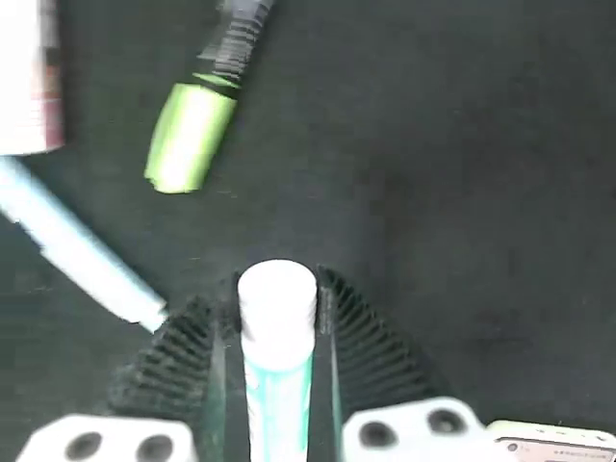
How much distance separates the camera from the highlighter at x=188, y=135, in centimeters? Approx. 17.1 cm.
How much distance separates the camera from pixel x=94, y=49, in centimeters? Approx. 16.9 cm.
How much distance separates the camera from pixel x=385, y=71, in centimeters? Approx. 17.6 cm.
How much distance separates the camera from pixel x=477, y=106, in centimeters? Approx. 18.1 cm.
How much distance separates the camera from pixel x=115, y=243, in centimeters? Approx. 19.4 cm.
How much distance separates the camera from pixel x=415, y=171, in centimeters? Approx. 18.8 cm.
